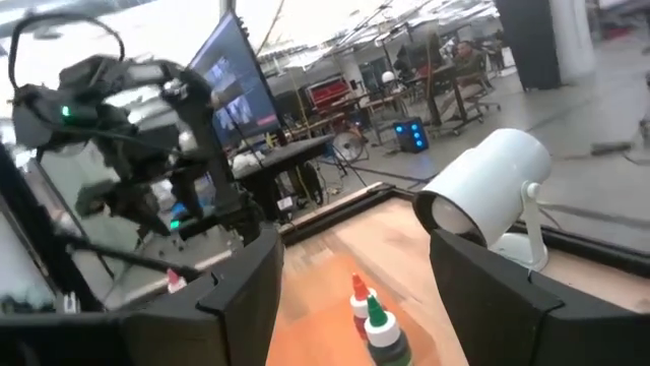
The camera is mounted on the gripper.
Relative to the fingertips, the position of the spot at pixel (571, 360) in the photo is lower.
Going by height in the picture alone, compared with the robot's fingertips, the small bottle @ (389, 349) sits lower.
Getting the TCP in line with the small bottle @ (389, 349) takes 4.0 cm to the right and 16.1 cm down.
